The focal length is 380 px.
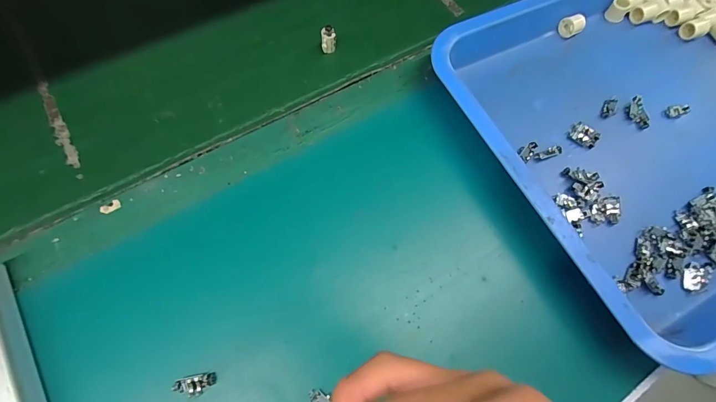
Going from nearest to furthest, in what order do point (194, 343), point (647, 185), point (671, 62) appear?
point (194, 343)
point (647, 185)
point (671, 62)

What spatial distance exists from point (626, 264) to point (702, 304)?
0.064 m

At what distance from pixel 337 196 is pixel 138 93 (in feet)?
0.704

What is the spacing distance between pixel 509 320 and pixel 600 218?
0.409ft

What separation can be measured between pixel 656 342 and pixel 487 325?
0.361ft

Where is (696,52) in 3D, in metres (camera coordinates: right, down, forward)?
(0.379, -0.167, 0.420)

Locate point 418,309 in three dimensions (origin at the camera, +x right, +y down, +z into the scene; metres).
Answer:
(0.047, 0.084, 0.293)

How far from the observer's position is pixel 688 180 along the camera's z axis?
350 millimetres

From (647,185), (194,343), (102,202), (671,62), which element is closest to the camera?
(194,343)

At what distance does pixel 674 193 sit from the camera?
1.130 ft

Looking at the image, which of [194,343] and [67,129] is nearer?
[194,343]

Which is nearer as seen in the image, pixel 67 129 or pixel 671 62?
pixel 67 129

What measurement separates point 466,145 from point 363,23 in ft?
0.628

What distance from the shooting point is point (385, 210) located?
1.056 ft

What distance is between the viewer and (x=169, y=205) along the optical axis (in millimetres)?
309

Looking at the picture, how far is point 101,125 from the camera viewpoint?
34.1cm

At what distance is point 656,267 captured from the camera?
0.313 m

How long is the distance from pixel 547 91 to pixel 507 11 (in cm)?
9.0

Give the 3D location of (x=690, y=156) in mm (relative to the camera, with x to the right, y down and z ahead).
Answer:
(320, -43, 361)

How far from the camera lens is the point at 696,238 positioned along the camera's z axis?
32.0 cm

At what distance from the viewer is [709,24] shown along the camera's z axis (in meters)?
0.411

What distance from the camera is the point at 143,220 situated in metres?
0.301

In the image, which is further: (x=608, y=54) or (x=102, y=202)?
(x=608, y=54)
